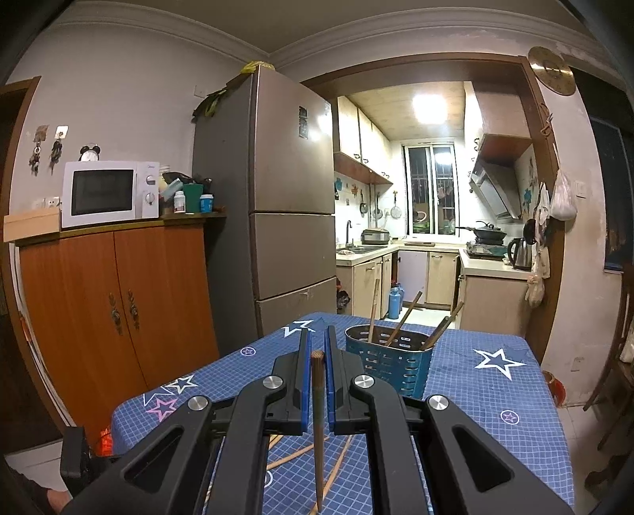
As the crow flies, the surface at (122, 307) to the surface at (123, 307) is 0.2 centimeters.
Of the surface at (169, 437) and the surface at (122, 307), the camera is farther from the surface at (122, 307).
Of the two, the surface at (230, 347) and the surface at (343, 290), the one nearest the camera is the surface at (230, 347).
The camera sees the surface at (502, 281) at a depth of 118.0 centimeters.
